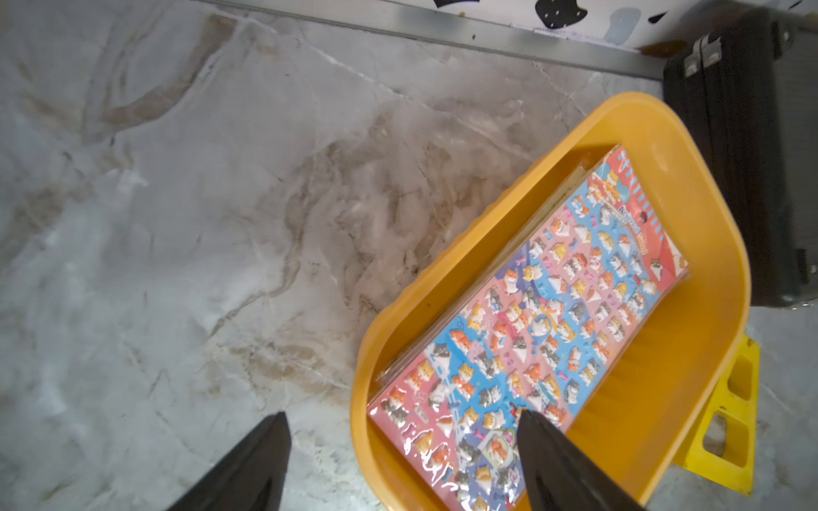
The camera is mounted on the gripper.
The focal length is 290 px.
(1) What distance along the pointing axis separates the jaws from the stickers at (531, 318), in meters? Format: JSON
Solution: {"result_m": 0.075}
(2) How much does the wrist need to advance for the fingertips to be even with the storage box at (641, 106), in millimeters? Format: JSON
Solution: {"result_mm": 118}
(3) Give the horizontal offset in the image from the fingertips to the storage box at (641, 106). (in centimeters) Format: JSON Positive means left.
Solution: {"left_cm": -13.2}
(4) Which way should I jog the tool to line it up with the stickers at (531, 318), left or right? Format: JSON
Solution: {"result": "right"}
